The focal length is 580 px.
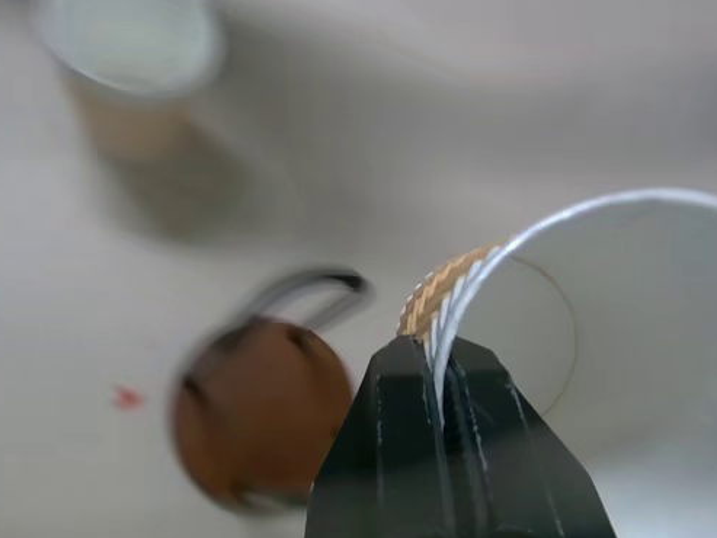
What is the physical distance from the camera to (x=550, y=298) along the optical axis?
0.13 meters

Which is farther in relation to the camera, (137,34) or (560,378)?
(137,34)

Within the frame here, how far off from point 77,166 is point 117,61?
79 mm

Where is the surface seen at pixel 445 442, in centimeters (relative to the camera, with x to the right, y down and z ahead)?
(1.1, 2.2, 7.1)

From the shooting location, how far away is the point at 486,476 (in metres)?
0.06

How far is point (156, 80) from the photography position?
0.27 m

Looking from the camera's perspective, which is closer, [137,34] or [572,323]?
[572,323]

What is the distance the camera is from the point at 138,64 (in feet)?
0.90

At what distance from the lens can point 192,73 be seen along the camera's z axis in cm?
27.5

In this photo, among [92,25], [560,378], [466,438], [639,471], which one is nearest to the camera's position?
[466,438]

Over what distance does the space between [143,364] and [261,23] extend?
0.24 metres

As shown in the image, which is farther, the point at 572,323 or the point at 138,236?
the point at 138,236

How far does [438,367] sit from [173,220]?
0.930 feet

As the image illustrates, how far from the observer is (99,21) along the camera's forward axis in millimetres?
274

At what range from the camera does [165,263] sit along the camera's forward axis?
0.32 metres

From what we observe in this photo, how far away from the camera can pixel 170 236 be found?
330mm

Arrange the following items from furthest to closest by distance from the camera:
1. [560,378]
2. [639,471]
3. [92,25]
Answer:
[92,25] → [560,378] → [639,471]

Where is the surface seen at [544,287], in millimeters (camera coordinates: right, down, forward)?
(43, 4, 130)

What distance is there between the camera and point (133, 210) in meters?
0.33

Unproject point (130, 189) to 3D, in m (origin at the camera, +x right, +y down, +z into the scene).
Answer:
(-0.129, -0.045, 0.329)

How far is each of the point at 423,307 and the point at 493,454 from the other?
0.122 ft

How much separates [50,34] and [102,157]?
0.269 ft
